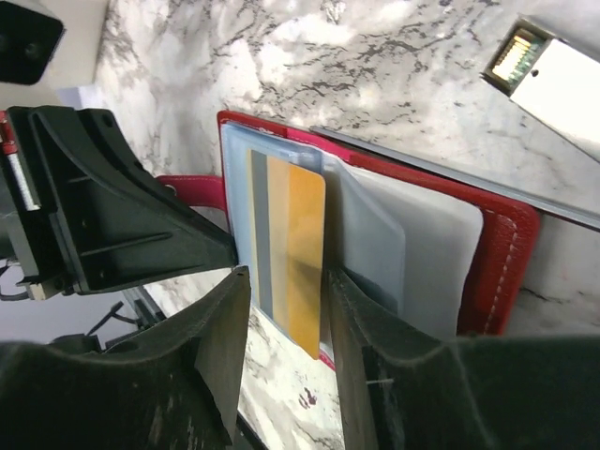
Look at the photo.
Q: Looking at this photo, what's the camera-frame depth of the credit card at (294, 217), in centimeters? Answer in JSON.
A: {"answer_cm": 14.8}
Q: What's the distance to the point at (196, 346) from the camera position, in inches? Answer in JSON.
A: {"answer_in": 3.0}
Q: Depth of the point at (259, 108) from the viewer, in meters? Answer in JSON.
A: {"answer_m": 0.171}
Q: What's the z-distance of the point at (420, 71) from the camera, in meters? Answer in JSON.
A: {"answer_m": 0.102}
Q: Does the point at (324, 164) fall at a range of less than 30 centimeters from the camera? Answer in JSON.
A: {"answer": true}
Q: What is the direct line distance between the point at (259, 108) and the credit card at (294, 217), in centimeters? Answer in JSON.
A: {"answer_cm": 5.9}
